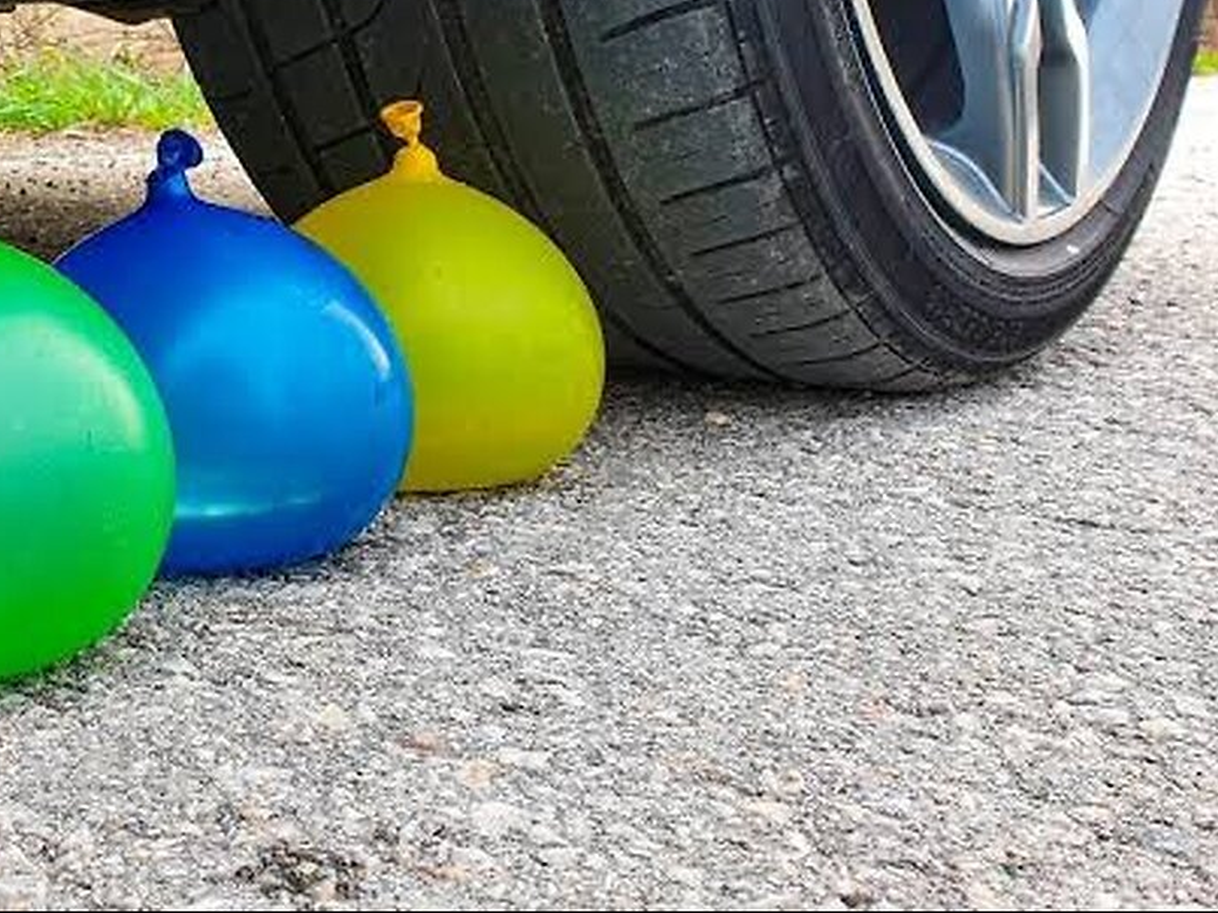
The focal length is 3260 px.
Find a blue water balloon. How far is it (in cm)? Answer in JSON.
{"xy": [252, 372], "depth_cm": 89.9}
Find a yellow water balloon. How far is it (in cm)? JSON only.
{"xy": [468, 316], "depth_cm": 98.7}
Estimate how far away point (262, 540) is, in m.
0.912
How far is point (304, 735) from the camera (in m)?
0.799
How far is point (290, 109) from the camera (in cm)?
114.8
